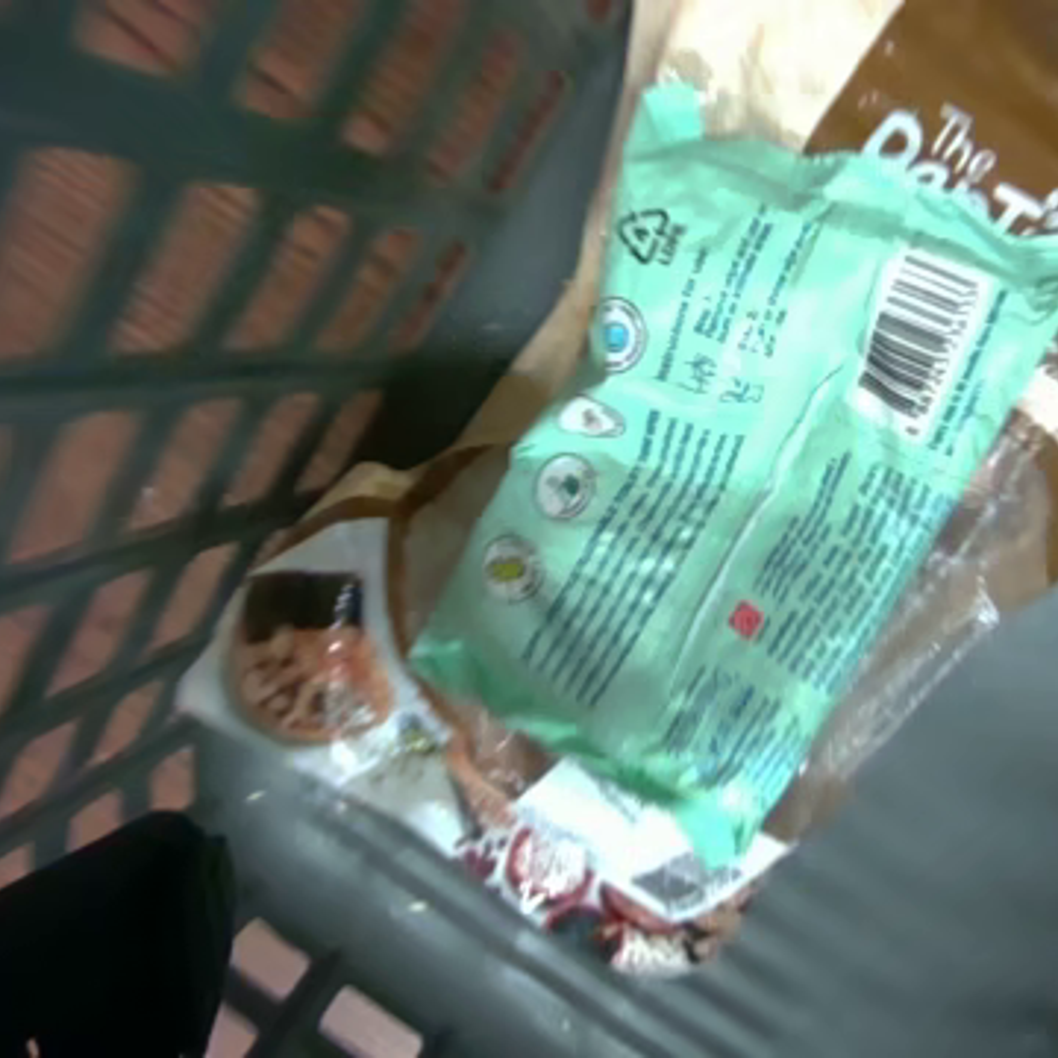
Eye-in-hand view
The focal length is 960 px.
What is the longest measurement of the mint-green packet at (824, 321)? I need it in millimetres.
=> 123 mm
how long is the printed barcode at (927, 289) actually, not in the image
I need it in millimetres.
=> 27 mm
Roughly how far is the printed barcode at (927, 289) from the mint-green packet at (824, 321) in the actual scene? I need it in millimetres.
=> 18 mm
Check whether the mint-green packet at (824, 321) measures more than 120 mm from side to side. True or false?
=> false
